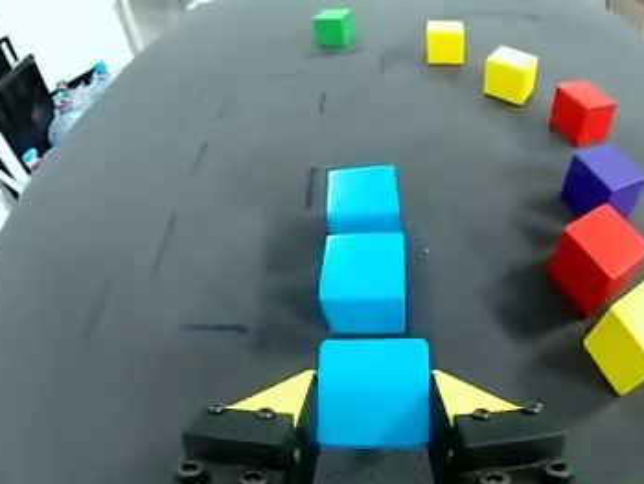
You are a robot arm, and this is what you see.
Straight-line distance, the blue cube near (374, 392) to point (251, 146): 19.8 centimeters.
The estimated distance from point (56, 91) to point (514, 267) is 202.2 centimeters.
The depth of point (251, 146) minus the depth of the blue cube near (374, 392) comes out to 15.6 centimeters.
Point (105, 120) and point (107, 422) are 31.2 centimeters apart.
